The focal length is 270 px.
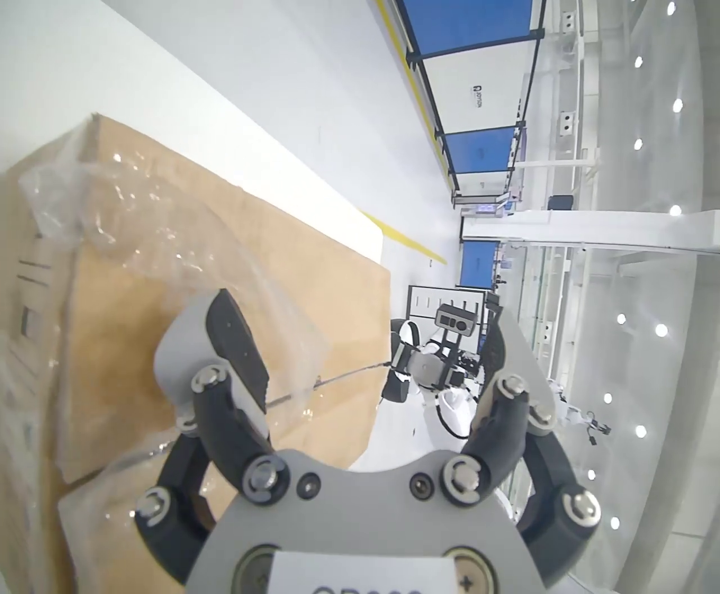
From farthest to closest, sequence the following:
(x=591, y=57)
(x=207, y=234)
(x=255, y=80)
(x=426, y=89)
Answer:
(x=591, y=57) → (x=426, y=89) → (x=255, y=80) → (x=207, y=234)

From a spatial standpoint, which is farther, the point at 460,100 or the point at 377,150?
the point at 460,100

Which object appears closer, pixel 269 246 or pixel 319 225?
pixel 269 246

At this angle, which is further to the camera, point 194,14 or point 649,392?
point 649,392

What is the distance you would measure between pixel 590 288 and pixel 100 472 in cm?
667.7

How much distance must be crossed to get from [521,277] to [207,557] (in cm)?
703.4

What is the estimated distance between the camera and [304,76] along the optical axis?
49.17 inches

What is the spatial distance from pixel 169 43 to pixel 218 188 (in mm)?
1049

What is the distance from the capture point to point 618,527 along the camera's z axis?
4132 millimetres

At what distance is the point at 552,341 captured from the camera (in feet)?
18.10

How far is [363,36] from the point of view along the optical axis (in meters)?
1.65

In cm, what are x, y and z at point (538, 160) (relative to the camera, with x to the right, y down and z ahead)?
(333.5, -264.6, 501.7)

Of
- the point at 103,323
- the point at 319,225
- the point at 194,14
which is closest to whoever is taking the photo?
the point at 103,323

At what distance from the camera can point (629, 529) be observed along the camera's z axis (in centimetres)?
390.6

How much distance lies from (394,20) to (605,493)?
756.8 centimetres

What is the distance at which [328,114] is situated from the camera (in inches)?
57.25

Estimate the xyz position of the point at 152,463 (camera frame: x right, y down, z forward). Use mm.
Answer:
(-89, 70, 107)

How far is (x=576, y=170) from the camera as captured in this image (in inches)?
197.86

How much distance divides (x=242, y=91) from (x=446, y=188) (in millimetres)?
4014

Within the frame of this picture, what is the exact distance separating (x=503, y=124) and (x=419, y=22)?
1.61 metres

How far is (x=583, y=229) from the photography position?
188.76 inches

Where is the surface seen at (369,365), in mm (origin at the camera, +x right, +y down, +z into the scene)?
(6, 80, 317)

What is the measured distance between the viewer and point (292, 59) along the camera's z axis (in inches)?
45.76
